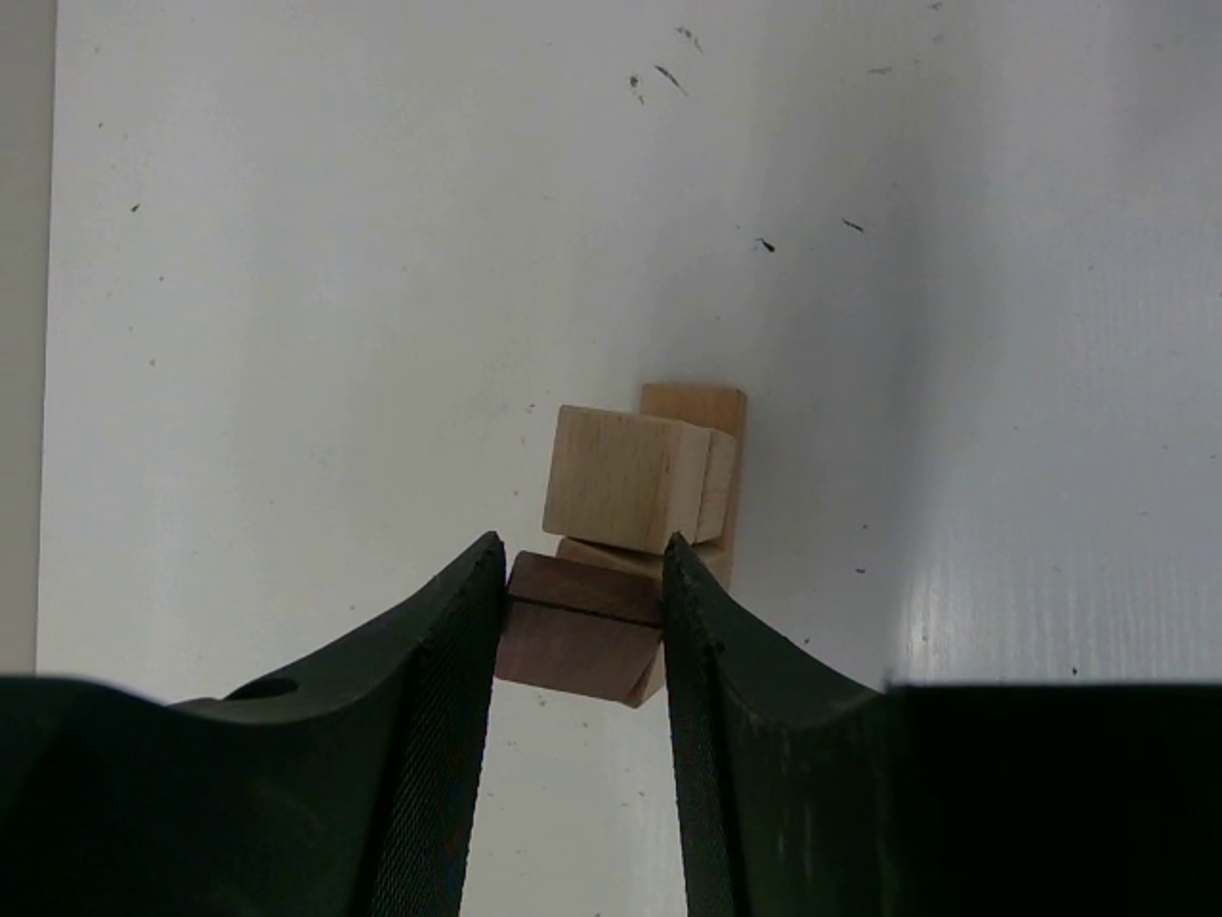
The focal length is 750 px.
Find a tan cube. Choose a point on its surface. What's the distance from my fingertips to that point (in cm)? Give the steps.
Where the fingertips would meet: at (580, 549), depth ≈ 14.9 cm
Tan cube: at (625, 486), depth ≈ 16.7 cm
Forward = object depth - fingertip depth = 16.7 - 14.9 = 1.8 cm
Right of the fingertips ≈ 0.9 cm
Down from the fingertips ≈ -1.2 cm
Distance = √(forward² + right² + down²) = √(1.8² + 0.9² + (-1.2)²) = 2.3 cm
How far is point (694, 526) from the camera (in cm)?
18.6
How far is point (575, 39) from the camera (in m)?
0.257
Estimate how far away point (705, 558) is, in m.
0.199
